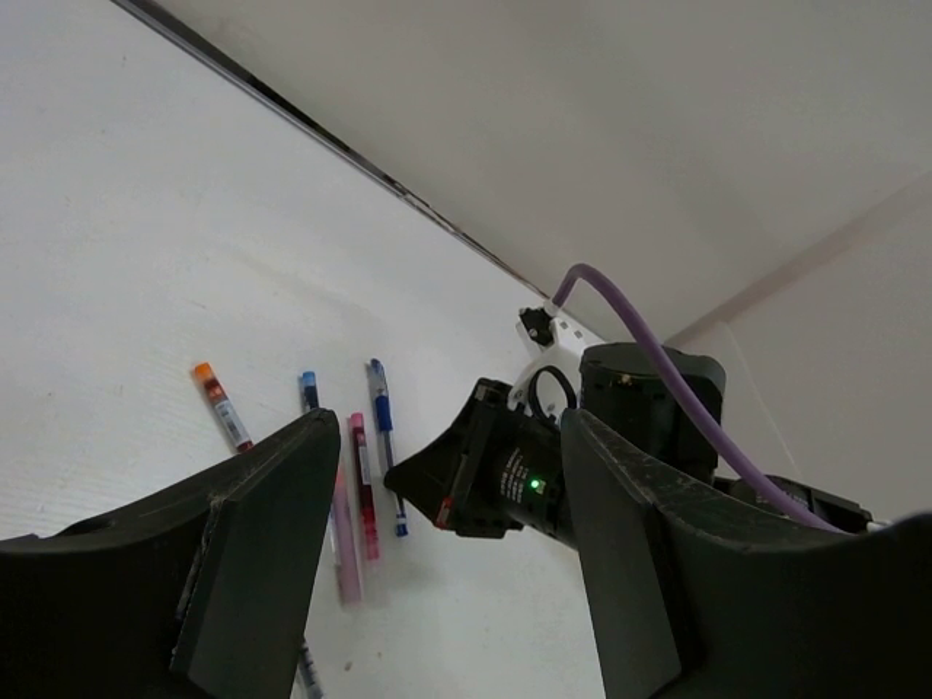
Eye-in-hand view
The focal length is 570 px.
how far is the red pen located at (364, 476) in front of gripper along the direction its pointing Around 4.3 in to go.
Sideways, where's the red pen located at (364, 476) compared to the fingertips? About 2.7 in to the left.
